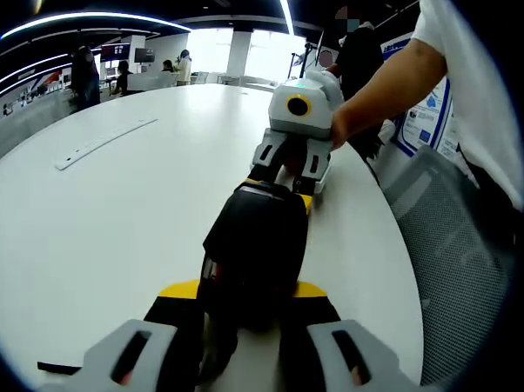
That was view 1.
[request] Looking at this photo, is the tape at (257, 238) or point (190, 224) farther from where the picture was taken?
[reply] point (190, 224)
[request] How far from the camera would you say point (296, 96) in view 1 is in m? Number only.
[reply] 0.175
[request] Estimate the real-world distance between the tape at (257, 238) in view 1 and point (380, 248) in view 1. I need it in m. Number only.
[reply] 0.207
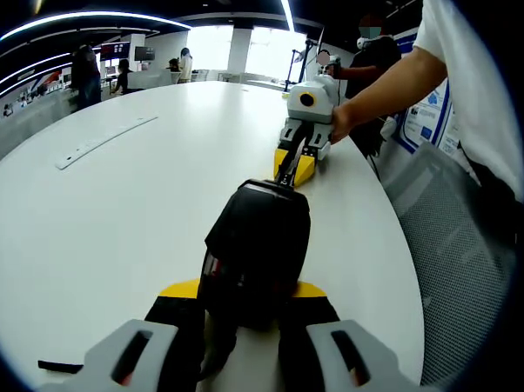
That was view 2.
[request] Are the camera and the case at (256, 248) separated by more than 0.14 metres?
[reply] no
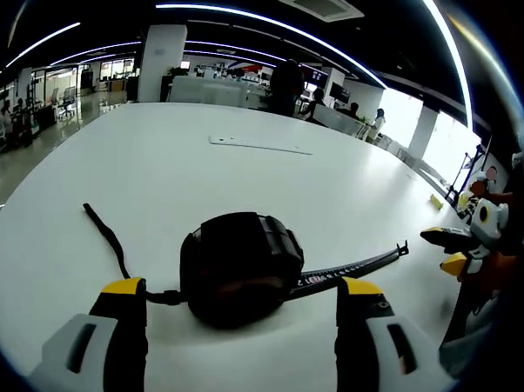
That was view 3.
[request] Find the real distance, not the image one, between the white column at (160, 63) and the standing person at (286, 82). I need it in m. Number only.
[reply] 3.516
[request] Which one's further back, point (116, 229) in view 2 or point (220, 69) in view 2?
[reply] point (220, 69) in view 2
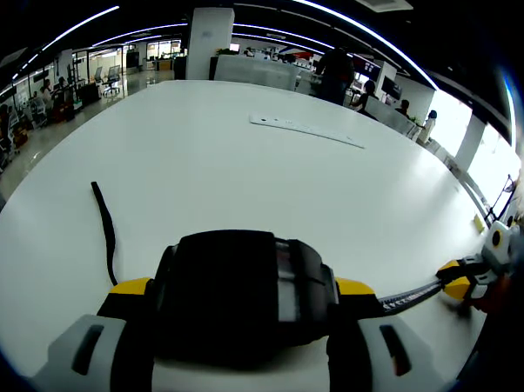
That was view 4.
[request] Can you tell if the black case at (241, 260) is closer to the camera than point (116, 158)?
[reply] yes
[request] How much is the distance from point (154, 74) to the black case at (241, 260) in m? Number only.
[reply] 5.816
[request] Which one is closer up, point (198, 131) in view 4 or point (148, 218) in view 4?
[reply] point (148, 218) in view 4
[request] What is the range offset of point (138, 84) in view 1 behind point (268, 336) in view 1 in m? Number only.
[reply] 1.072
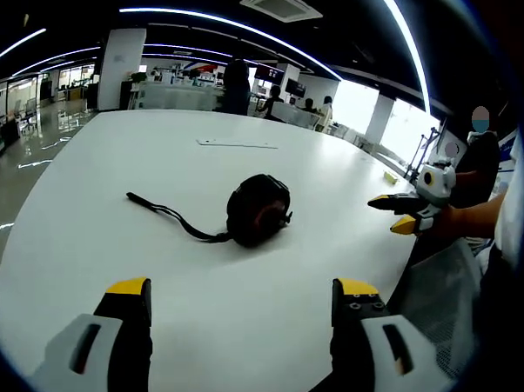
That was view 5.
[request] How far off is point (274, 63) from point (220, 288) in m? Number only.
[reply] 7.598
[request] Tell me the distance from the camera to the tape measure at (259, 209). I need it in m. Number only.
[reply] 0.221
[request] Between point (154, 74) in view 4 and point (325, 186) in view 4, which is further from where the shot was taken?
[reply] point (154, 74) in view 4
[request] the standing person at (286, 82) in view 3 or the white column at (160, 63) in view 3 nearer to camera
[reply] standing person
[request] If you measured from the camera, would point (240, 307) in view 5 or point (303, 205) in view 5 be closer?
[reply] point (240, 307) in view 5
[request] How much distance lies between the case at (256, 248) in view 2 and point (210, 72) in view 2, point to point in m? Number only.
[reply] 6.015
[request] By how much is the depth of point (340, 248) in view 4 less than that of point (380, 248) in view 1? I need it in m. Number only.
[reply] 0.026
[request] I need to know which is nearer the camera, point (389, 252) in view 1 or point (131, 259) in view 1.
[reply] point (131, 259) in view 1
